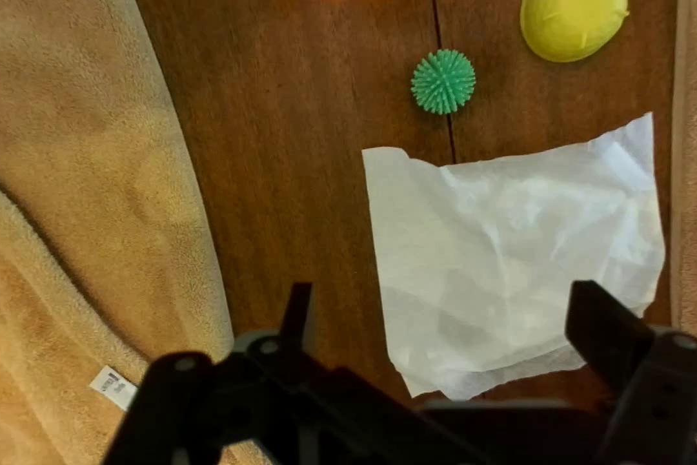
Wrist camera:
The yellow cup is the target; the vertical direction the tan towel located at x=80, y=286 needs to travel in the image is up.
For the yellow cup located at x=568, y=26 to end up where the green spiky ball located at x=444, y=73 is, the camera-frame move is 7 cm to the left, 2 cm down and 2 cm forward.
Compared with the tan towel located at x=80, y=286, the green spiky ball sits to the right in the photo.
